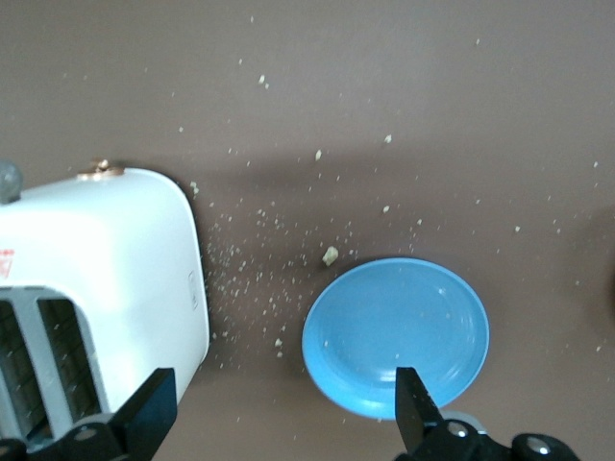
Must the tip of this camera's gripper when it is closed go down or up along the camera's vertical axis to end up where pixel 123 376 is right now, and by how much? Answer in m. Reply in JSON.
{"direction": "down", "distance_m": 0.037}

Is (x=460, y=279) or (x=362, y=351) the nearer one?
(x=460, y=279)

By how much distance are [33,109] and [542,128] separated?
0.49 m

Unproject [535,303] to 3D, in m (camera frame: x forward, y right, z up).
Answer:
(0.406, 0.247, -0.075)

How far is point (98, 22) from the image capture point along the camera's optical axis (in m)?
0.33

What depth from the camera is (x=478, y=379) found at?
0.44 m

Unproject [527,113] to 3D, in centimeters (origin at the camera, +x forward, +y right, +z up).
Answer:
(34.7, 20.3, 11.4)

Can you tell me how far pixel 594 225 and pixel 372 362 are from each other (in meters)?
0.28

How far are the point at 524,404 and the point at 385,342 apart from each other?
195mm

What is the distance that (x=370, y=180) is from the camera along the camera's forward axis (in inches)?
14.60

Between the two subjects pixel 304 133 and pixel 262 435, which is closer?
pixel 304 133

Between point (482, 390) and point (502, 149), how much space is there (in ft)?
0.93

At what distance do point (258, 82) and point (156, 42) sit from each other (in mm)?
99

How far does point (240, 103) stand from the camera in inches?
13.86

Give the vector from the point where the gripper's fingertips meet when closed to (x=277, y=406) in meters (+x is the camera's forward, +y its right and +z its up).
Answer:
(0.294, -0.031, -0.151)

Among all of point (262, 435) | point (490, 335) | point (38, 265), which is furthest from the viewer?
point (262, 435)

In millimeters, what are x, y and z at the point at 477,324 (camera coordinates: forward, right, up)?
(395, 177, -96)

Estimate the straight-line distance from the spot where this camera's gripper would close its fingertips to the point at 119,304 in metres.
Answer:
0.14

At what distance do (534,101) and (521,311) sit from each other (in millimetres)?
221

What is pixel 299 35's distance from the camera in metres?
0.33

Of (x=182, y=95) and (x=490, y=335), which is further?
(x=490, y=335)

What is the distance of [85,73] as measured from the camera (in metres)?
0.35

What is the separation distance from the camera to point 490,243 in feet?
1.27

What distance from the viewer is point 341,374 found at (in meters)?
0.43

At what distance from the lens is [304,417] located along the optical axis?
1.517 feet

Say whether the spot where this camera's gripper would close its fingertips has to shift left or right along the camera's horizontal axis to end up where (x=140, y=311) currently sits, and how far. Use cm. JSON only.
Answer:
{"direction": "left", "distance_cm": 11.1}

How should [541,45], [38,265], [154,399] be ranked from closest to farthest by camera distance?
[154,399], [38,265], [541,45]
